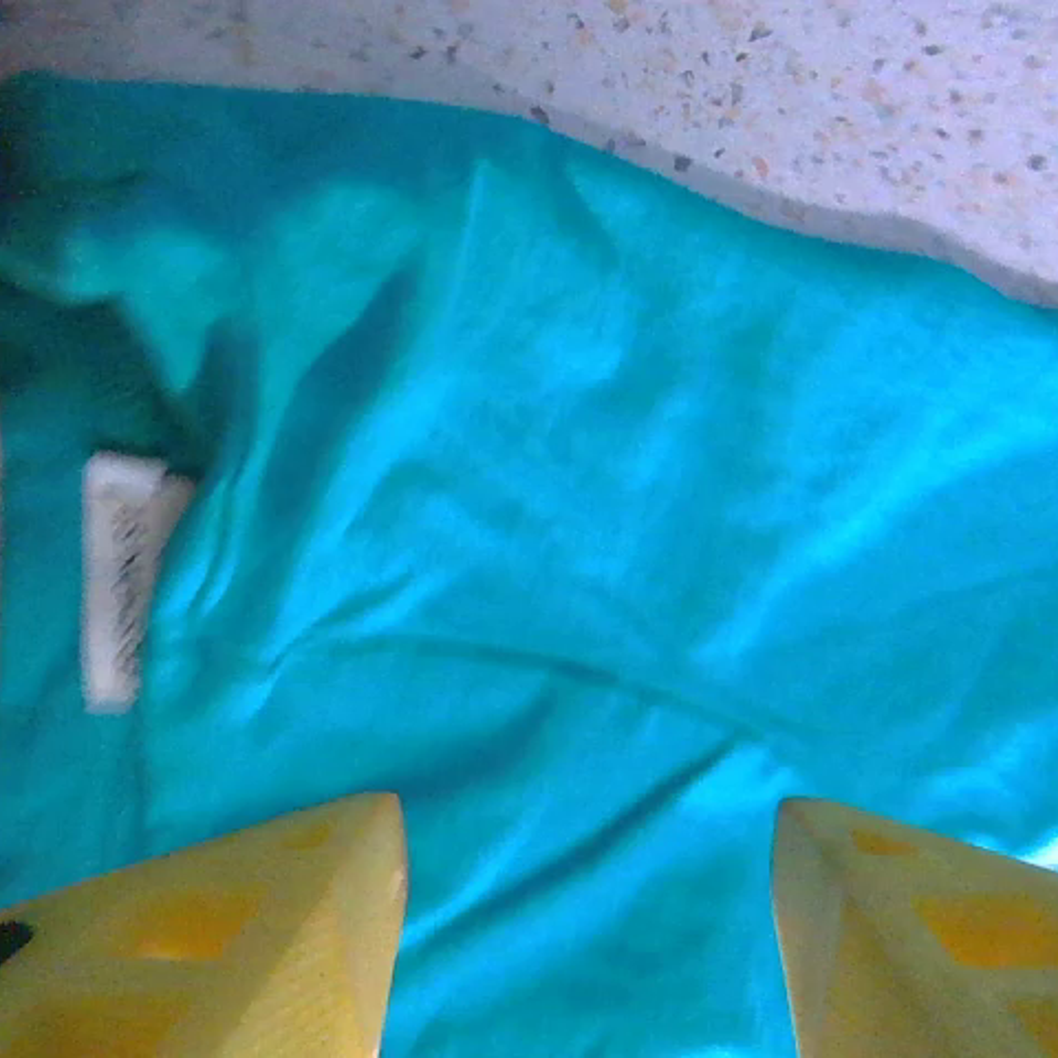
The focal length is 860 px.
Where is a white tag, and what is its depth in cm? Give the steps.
Location: (120, 578)
Edges: (134, 702), (138, 458)
Apparent size = sqrt((138 - 134)^2 + (702 - 458)^2) = 244 px
Physical size: about 4.1 cm
Depth = focal length * physical size / apparent size = 860 * 4.1 / 244 = 14.5 cm
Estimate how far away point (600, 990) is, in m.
0.180
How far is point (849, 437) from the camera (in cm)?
16.4
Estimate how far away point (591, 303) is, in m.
0.144
